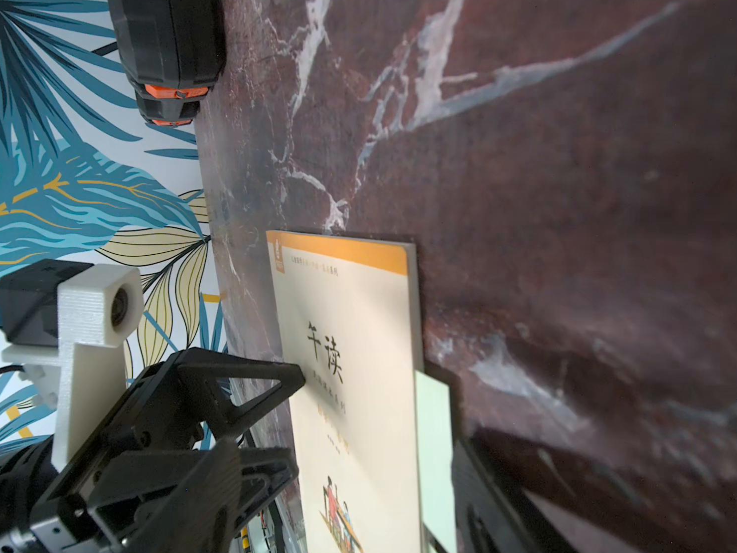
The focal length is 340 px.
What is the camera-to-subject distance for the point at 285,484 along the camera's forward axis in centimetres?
16.4

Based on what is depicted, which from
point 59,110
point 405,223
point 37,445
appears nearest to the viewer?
point 405,223

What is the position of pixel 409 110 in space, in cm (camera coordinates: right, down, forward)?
(1.1, -4.4, 9.5)

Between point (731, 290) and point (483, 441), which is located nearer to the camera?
point (731, 290)

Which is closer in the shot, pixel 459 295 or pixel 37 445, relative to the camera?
pixel 459 295

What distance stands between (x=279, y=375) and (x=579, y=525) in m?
0.17

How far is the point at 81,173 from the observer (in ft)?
1.82

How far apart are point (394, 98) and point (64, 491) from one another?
20.1 cm

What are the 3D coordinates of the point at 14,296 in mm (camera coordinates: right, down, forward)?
(-150, 8, 131)

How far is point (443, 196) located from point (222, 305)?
65.8 cm

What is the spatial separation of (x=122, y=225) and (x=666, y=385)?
755mm

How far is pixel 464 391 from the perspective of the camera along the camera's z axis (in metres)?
0.10

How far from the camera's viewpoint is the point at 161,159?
24.20 inches

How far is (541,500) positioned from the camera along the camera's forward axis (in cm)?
8.2

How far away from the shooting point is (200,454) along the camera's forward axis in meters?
0.15

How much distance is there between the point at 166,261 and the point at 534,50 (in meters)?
0.73

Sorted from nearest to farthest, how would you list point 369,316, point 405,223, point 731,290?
point 731,290 → point 405,223 → point 369,316

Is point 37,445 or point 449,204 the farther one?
point 37,445

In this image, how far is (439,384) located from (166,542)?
0.241 ft

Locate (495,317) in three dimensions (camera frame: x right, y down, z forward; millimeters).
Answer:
(30, 9, 83)

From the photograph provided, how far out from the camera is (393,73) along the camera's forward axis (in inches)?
3.84

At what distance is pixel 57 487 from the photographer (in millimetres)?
140

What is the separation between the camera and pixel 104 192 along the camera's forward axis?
1.891 ft
